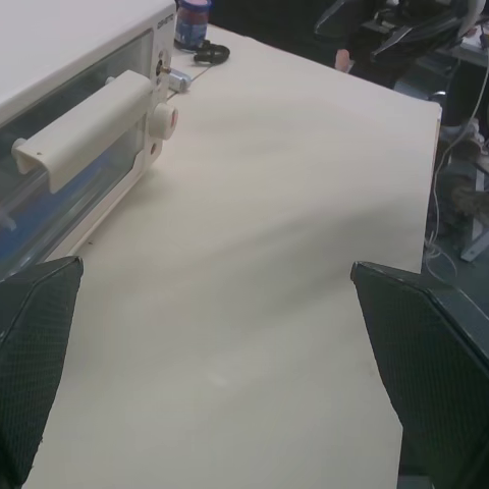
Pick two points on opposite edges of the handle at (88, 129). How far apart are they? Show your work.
True size ~ 3.0 cm
Endpoints: (72, 109), (104, 150)
Apparent size = sqrt((104 - 72)**2 + (150 - 109)**2) = 52 px
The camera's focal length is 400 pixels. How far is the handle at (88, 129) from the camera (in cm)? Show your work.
Distance from the camera = focal length * true size / apparent size = 400 * 3.0 / 52 = 23.1 cm
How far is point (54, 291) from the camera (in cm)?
8.2
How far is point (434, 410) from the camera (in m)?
0.069
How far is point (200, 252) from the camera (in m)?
0.388
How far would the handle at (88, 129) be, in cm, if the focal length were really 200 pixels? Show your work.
Distance from the camera = focal length * true size / apparent size = 200 * 3.0 / 52 = 11.5 cm
